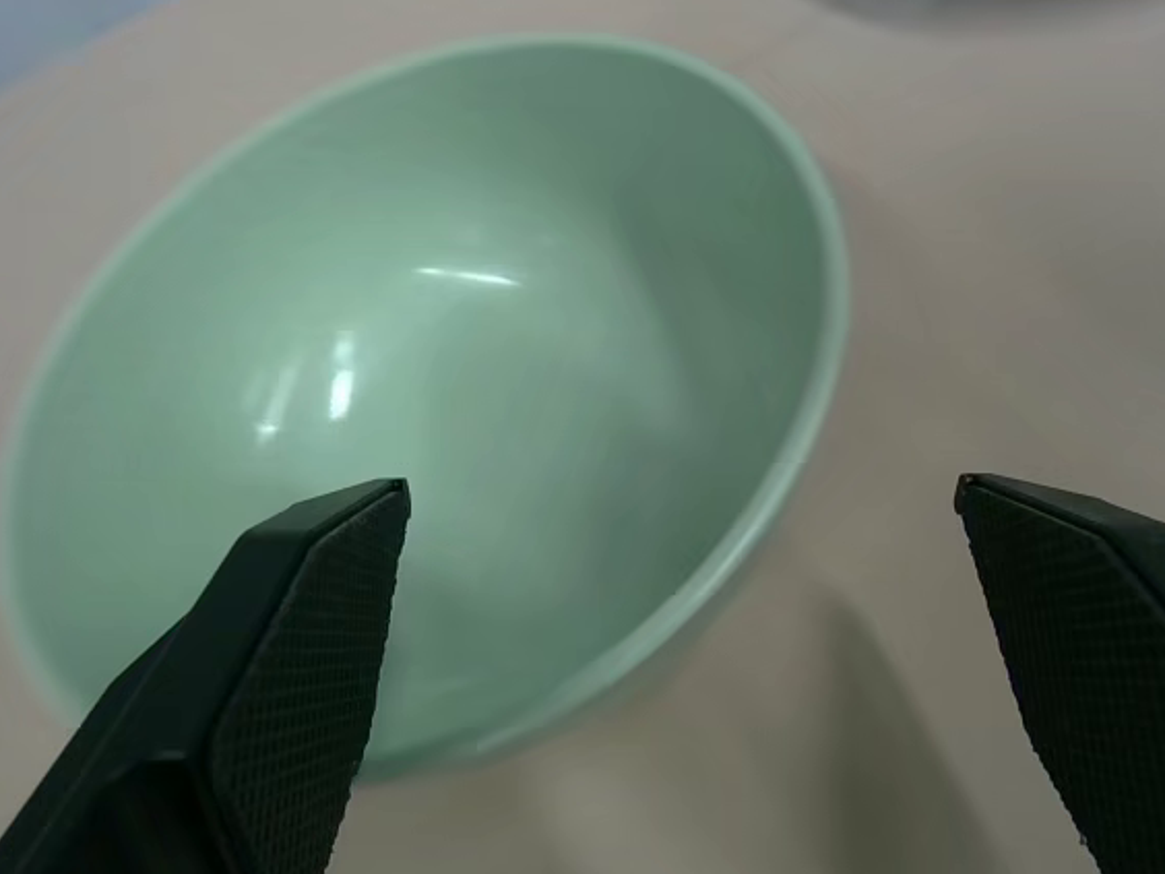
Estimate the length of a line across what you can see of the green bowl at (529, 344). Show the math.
Real size: about 14.6 cm
Edge pixels: (36, 674), (811, 157)
Apparent size = sqrt((811 - 36)^2 + (674 - 157)^2) = 932 px
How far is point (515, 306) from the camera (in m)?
0.192
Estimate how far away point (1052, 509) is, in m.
0.083
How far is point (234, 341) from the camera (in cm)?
18.5
